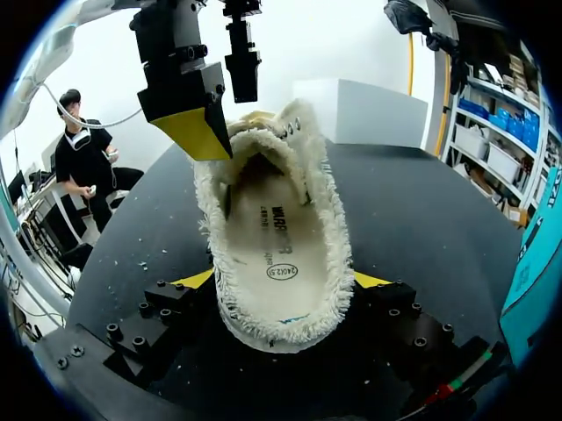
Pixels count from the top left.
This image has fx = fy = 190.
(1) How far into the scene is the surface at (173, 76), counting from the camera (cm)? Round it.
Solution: approximately 4 cm
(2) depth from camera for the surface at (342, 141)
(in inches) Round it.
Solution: approximately 14 in
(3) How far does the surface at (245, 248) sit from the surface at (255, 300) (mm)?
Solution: approximately 39 mm
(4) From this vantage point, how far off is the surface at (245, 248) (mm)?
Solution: approximately 117 mm
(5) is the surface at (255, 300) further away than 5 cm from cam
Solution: yes
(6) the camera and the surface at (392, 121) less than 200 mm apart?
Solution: no
